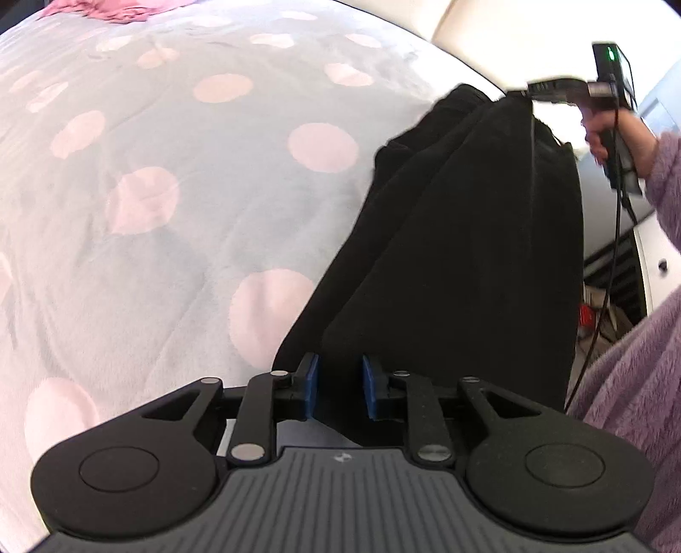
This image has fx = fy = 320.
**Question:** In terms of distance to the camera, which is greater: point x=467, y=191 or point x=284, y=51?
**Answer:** point x=284, y=51

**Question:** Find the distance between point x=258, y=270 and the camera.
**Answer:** about 20.5 cm

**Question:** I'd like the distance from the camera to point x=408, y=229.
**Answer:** about 17.3 cm

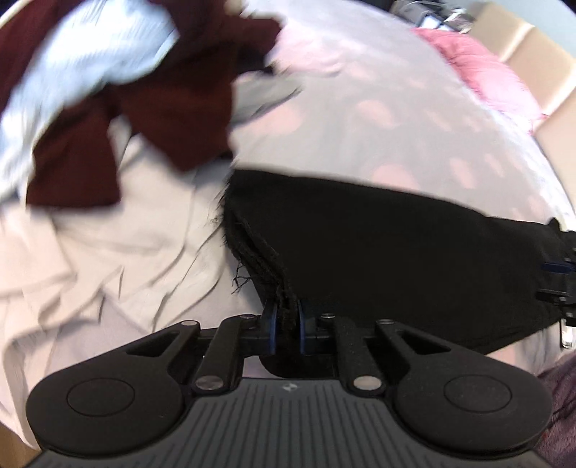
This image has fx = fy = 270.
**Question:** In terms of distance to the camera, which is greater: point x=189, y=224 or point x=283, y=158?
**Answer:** point x=283, y=158

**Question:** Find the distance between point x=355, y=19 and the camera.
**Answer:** about 66.9 cm

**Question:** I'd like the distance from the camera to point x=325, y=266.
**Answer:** about 20.1 cm

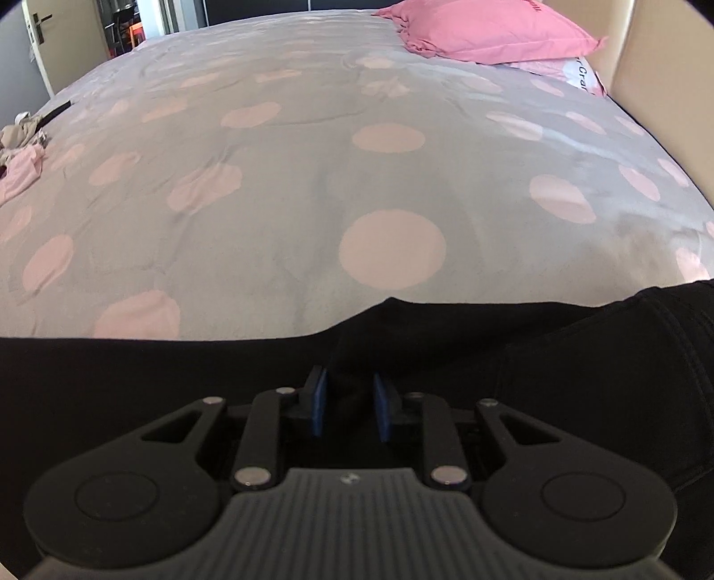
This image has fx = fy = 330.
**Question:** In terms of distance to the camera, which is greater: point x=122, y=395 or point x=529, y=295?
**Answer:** point x=529, y=295

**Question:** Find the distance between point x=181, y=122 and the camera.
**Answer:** about 34.9 cm

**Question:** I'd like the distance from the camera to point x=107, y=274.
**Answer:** about 21.1 cm

